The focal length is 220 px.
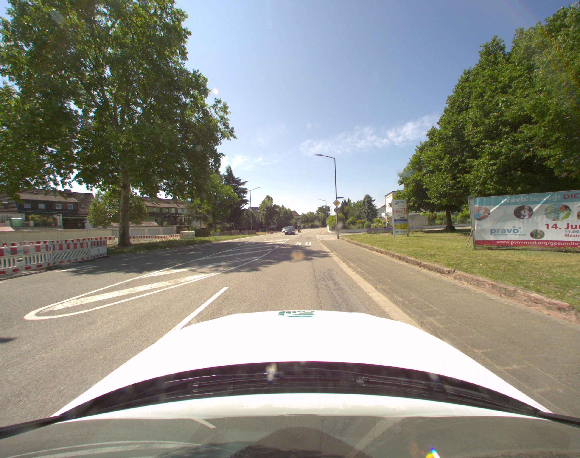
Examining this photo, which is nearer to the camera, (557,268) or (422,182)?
(557,268)

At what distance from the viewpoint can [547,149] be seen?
8.69 meters

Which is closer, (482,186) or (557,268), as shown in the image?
(557,268)

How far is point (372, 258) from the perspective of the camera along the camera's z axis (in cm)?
944

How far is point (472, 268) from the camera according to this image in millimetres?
5376

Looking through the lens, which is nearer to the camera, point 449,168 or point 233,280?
point 233,280

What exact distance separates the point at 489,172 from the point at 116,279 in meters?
18.1

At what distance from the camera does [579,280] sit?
3.96 meters

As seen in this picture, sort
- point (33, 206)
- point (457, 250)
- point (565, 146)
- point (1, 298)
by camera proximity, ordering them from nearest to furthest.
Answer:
point (1, 298), point (457, 250), point (565, 146), point (33, 206)

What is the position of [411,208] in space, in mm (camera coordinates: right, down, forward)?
(11672, -1912, 21109)

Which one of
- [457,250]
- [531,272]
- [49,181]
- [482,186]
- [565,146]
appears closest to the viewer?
[531,272]

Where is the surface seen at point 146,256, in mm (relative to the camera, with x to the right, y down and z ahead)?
(-8607, 1637, 13550)

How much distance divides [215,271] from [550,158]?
14.1 meters

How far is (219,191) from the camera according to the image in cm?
4462

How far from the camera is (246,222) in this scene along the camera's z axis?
58.1 metres

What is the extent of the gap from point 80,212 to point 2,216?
37.7 feet

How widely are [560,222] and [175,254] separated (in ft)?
57.8

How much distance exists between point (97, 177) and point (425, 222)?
43972 mm

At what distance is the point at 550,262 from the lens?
550 centimetres

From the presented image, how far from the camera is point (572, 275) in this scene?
4326 mm

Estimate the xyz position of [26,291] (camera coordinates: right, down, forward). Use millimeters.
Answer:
(-6665, 1565, 5758)

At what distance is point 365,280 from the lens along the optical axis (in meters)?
6.37

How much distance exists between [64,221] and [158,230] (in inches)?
962
